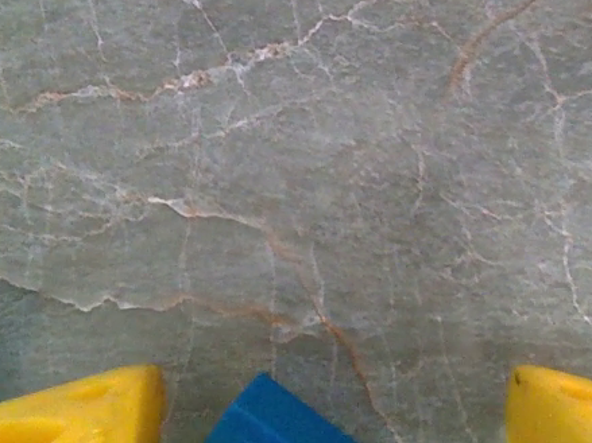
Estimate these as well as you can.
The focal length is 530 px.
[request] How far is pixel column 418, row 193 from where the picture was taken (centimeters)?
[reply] Pixel column 418, row 193 is at a depth of 9.9 cm.
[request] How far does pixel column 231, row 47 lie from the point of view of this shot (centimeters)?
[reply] Pixel column 231, row 47 sits 10.6 cm from the camera.
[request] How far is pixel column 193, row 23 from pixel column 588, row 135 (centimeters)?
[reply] The 3D distance between pixel column 193, row 23 and pixel column 588, row 135 comes to 8.1 cm.
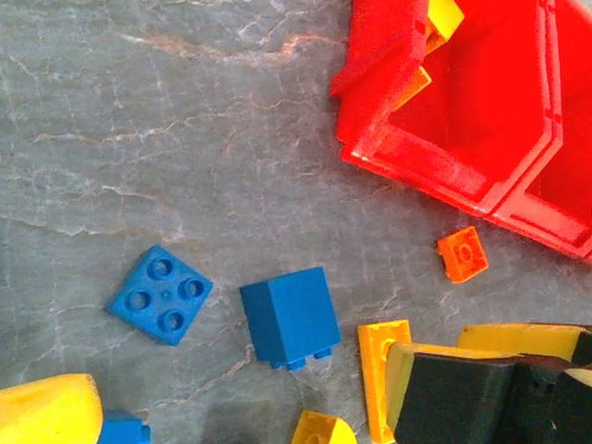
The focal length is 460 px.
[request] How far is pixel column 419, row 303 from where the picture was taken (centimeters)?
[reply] Pixel column 419, row 303 is at a depth of 29.8 cm.
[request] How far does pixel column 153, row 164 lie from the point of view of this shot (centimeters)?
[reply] Pixel column 153, row 164 sits 22.7 cm from the camera.
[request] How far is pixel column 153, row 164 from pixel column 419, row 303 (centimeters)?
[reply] The 3D distance between pixel column 153, row 164 and pixel column 419, row 303 comes to 18.4 cm.
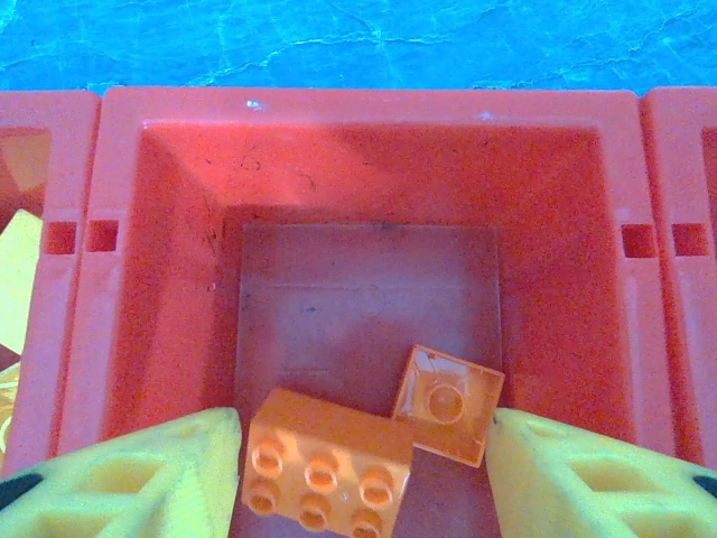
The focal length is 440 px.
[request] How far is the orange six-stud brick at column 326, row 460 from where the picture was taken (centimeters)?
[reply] The orange six-stud brick at column 326, row 460 is at a depth of 11.5 cm.
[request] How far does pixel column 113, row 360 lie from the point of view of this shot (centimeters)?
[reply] Pixel column 113, row 360 sits 8.8 cm from the camera.
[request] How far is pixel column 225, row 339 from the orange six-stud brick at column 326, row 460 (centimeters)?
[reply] The 3D distance between pixel column 225, row 339 and the orange six-stud brick at column 326, row 460 comes to 5.8 cm.
